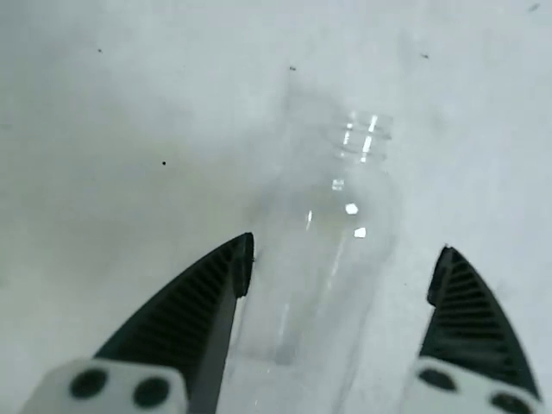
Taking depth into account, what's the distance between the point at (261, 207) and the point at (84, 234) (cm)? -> approx. 6.4cm
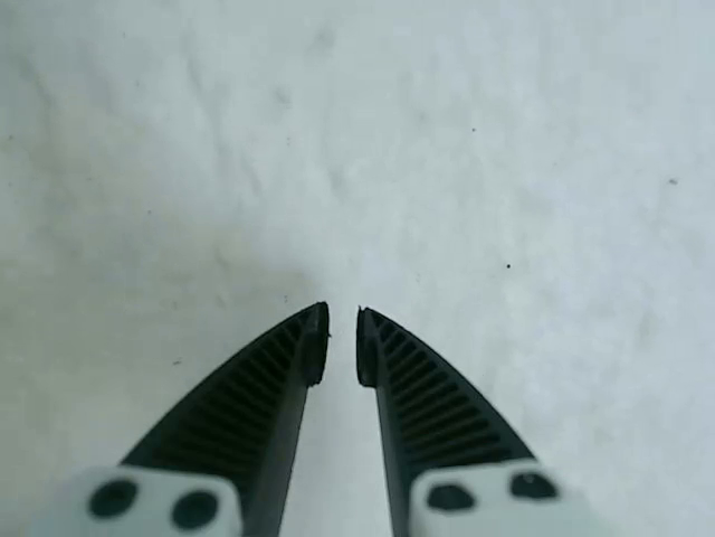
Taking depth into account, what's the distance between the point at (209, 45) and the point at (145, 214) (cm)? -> approx. 5.0cm
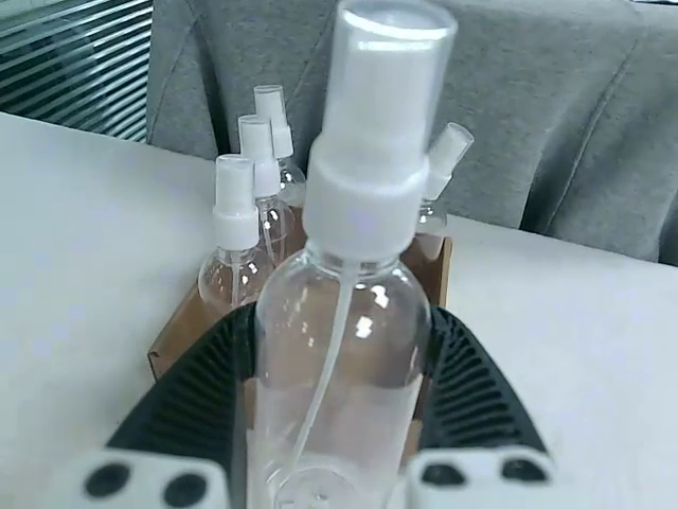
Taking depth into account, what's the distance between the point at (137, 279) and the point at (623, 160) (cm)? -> approx. 38.4cm
